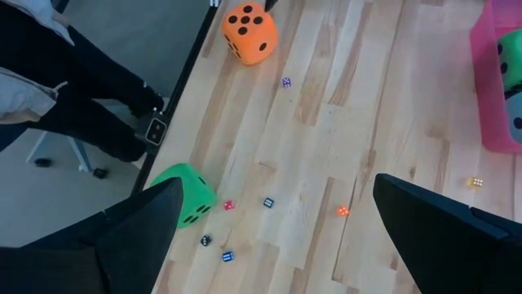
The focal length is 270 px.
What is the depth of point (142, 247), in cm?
7.6
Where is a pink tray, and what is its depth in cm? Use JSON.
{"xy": [501, 19], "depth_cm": 45.7}
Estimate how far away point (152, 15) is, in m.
1.699
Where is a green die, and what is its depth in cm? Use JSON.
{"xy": [508, 57], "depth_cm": 39.2}
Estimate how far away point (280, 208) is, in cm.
44.9
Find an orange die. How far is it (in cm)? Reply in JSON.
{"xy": [249, 24], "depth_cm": 46.3}
